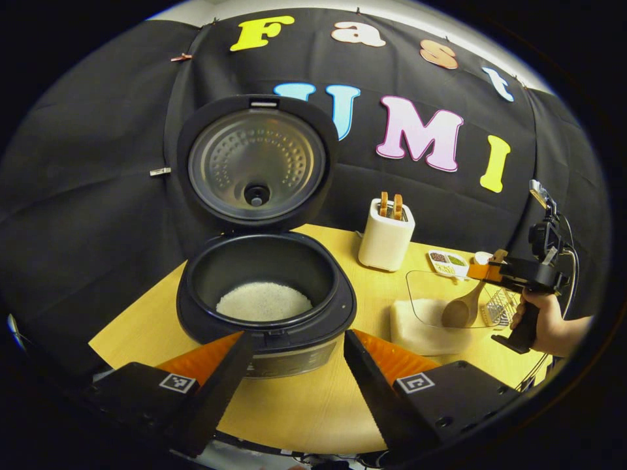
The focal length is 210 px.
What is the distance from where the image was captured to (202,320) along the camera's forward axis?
0.582ft

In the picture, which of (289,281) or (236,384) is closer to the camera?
(236,384)

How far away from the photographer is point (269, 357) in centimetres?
16.6

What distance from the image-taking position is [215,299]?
0.969ft

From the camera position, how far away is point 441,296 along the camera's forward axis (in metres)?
0.451

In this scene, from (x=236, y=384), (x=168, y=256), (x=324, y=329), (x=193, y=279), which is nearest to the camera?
(x=236, y=384)

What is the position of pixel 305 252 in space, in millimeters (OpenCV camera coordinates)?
(-13, 32, 342)

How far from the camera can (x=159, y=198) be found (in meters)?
0.727

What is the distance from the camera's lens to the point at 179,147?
20.7 centimetres

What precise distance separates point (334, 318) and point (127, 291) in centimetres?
87.4

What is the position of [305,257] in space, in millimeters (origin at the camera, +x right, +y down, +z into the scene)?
(-12, 42, 342)

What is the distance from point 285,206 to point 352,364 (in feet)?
0.943

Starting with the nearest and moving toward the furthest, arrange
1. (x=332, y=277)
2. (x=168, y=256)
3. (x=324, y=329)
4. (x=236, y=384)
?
(x=236, y=384), (x=324, y=329), (x=332, y=277), (x=168, y=256)

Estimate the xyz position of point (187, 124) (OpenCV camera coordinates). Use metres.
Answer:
(-0.150, -0.156, 0.185)

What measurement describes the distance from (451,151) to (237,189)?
80.8cm

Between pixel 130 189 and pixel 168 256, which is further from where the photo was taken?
pixel 168 256

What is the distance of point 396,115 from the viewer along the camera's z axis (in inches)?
24.03

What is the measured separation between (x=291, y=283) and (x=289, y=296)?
0.030m

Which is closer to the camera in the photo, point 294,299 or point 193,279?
point 193,279

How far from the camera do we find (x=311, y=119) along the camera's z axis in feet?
0.753

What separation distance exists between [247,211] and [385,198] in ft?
1.177

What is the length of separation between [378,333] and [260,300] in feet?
0.776

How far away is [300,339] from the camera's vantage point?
0.584 feet
